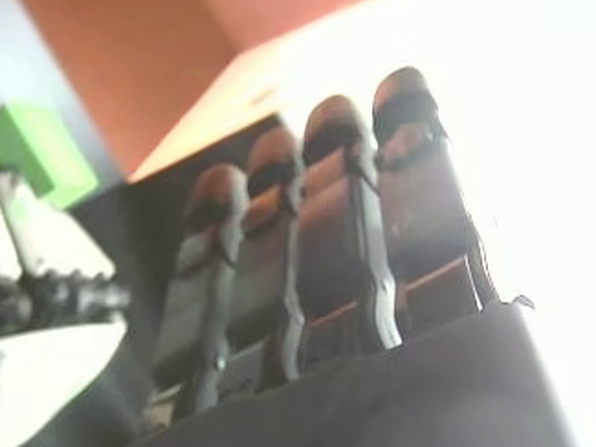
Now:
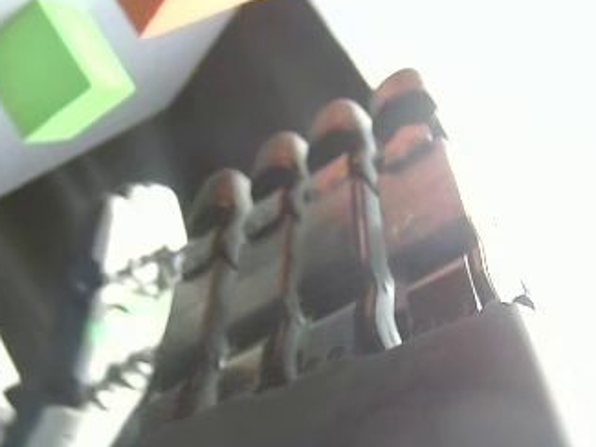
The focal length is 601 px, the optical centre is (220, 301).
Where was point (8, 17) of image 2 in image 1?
out of view
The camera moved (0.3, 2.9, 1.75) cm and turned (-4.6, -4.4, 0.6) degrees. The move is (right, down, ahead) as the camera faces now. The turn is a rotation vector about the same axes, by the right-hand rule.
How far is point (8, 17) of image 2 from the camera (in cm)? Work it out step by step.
Same point in image 1: out of view, so can't triangulate
Estimated depth: about 37.1 cm
